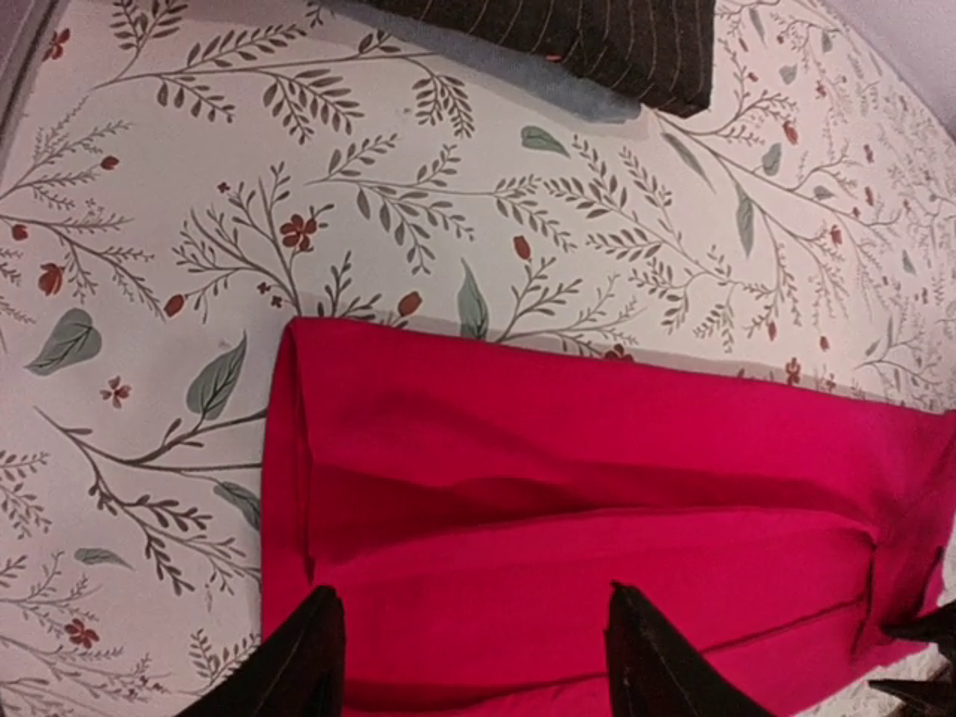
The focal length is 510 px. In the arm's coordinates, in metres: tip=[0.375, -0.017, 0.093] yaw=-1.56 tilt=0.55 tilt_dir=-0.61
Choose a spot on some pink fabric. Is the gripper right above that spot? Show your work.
Pink fabric: at (472, 486)
Spot straight below the gripper: (394, 496)
Error right in the image ≈ 0.029 m
Error up in the image ≈ 0.002 m
Image right, in the arm's axes = (cos(yaw), sin(yaw)) = (cos(-1.56), sin(-1.56)) = (0.011, -1.000)
Image up, in the arm's axes = (-sin(yaw), cos(yaw)) = (1.000, 0.011)
Move = error right × image right + error up × image up = 0.029 × (0.011, -1.000) + 0.002 × (1.000, 0.011) = (0.002, -0.029) m
Goal = tip + move = (0.375, -0.017) + (0.002, -0.029) = (0.377, -0.046) m
Length of the move = √(0.002² + (-0.029)²) = 0.029 m
Lined up (within 0.02 m)? 0.029 ≥ 0.02, so no
